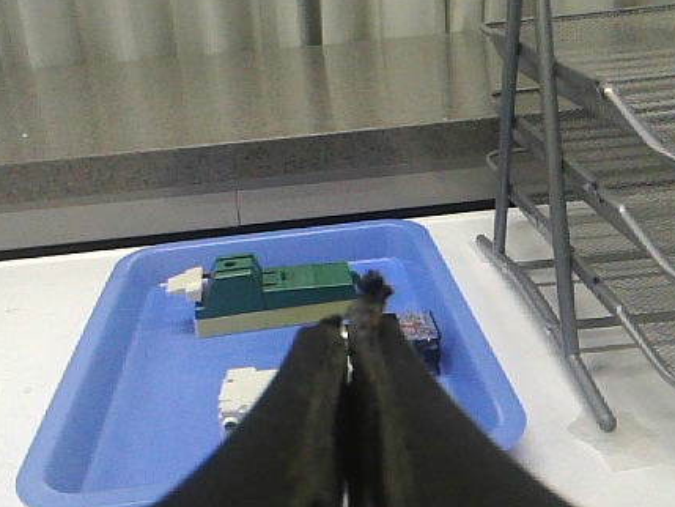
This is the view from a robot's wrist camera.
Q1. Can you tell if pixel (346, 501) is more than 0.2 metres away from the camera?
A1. Nope.

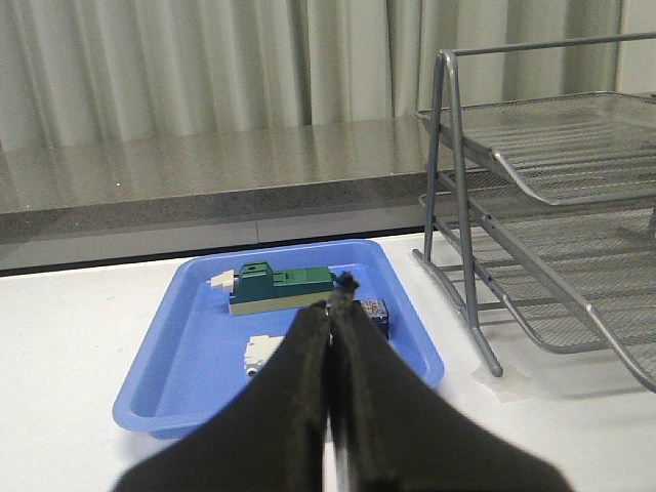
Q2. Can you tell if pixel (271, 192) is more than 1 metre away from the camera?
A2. Nope.

